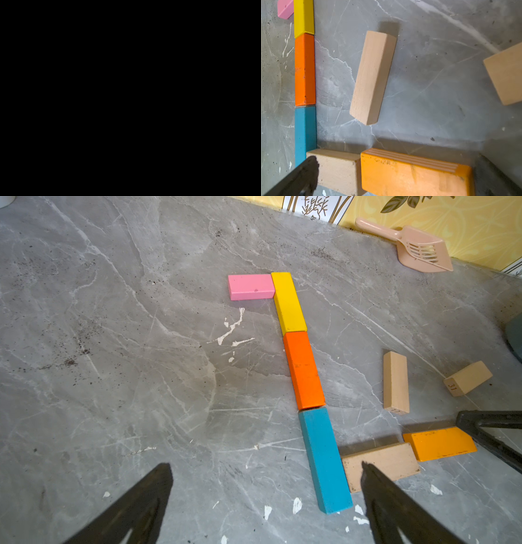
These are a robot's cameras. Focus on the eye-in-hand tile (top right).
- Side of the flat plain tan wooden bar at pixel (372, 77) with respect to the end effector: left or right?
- left
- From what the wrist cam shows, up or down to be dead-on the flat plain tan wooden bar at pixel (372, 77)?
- up
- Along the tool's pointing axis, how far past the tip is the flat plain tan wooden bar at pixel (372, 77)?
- roughly 6 cm
